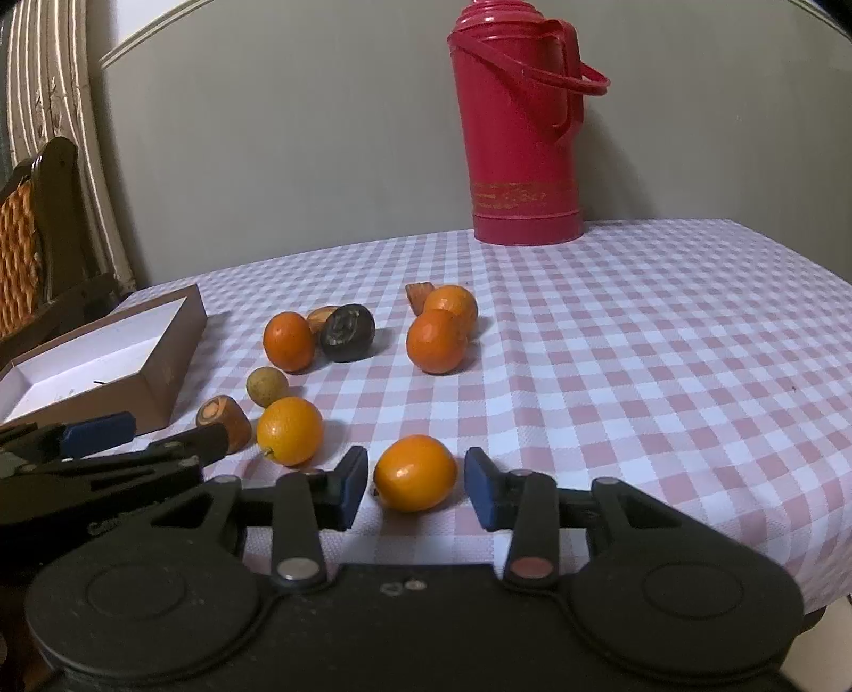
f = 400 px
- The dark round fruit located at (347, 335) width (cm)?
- about 3.8 centimeters
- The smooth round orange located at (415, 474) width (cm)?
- about 3.2 centimeters
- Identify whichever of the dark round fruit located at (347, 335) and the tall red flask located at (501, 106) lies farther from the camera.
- the tall red flask
